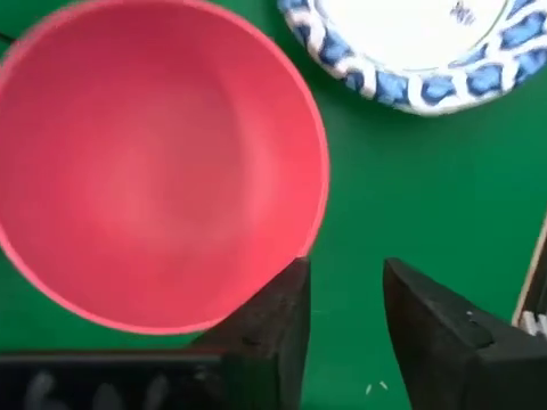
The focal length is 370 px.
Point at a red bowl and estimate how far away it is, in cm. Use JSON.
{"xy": [153, 157], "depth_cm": 21.4}
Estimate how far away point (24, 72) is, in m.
0.152
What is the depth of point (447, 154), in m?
0.240
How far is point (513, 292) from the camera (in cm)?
25.9
